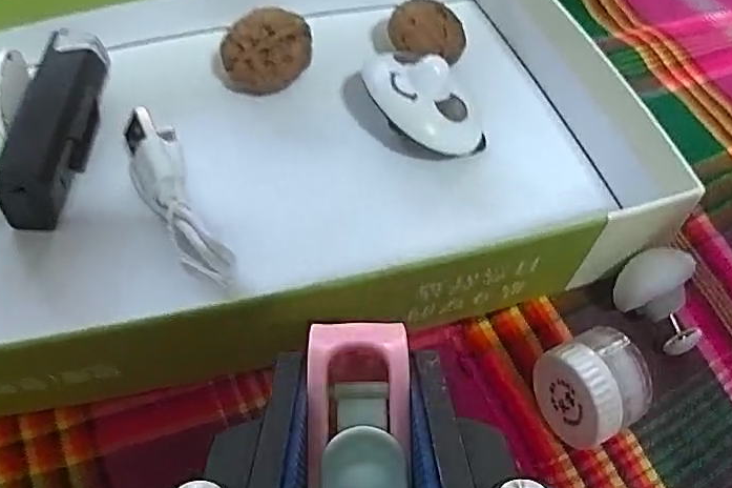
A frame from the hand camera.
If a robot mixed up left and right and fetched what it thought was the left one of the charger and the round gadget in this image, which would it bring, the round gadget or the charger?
The round gadget.
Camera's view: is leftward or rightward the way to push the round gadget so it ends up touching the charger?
Leftward.
